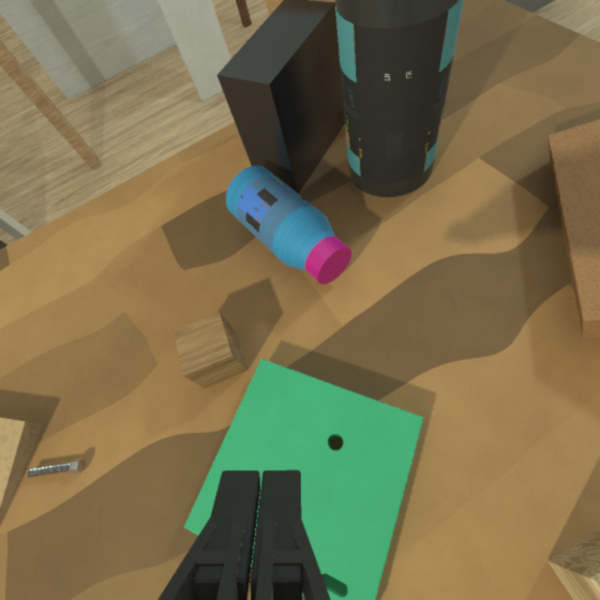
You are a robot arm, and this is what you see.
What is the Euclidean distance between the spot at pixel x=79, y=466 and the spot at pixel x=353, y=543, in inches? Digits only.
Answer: 6.7
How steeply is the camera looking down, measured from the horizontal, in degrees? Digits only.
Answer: 61
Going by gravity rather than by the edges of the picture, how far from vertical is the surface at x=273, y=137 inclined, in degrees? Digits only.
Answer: 0
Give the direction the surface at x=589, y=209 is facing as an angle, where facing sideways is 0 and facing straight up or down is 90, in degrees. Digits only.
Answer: 67
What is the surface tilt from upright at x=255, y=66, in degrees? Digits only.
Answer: 90
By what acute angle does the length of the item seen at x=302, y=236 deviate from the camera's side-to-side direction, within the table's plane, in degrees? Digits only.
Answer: 50
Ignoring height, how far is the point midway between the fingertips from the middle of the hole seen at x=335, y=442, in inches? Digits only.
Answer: 0.9
